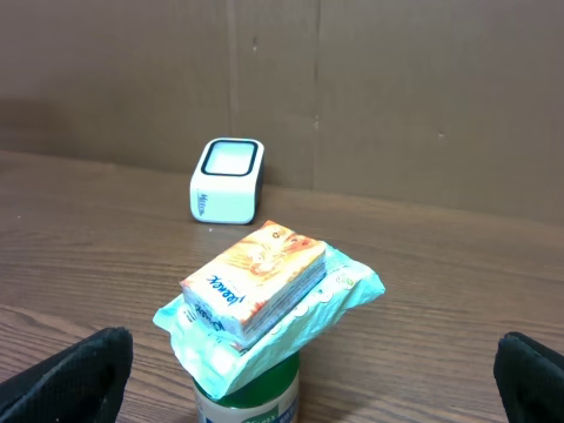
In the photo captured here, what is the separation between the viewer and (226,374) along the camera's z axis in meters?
0.19

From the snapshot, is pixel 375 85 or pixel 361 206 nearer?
pixel 375 85

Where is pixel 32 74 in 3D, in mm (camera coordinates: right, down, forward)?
(-475, -262, 767)

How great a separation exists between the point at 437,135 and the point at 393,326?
32.6cm

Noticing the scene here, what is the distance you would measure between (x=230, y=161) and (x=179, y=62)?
8.70 inches

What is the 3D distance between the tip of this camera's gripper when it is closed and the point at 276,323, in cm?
11.8

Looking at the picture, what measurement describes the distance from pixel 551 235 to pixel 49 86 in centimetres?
90.7

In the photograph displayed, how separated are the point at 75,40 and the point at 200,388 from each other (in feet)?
2.31

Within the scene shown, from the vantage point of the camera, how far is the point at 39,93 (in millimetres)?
780

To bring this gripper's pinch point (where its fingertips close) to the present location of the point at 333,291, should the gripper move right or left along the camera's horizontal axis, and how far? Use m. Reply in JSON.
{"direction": "right", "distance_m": 0.023}

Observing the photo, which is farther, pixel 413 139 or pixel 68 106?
pixel 68 106

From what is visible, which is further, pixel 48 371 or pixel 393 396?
pixel 393 396

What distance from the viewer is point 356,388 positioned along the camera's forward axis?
0.30 meters

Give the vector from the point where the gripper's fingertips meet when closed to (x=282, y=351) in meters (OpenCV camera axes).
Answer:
(-0.007, 0.043, 0.116)

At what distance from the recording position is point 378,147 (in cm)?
59.4

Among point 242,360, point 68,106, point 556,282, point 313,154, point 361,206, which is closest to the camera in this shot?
point 242,360

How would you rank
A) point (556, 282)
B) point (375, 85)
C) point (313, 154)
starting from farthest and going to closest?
1. point (313, 154)
2. point (375, 85)
3. point (556, 282)

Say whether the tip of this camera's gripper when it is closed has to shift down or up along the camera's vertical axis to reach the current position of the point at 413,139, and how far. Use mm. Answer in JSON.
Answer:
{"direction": "up", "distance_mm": 146}

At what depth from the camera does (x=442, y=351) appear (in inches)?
12.85

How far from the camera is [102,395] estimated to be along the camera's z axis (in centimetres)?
8.8

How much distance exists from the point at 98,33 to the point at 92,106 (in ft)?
0.44

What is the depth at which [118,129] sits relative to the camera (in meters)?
0.75

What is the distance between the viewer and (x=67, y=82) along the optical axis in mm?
748

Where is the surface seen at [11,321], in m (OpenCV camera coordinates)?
(-0.250, 0.102, 0.375)

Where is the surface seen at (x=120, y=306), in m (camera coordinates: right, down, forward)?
(-0.158, 0.093, 0.390)

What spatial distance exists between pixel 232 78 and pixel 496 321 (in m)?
0.52

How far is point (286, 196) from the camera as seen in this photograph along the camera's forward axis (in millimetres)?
632
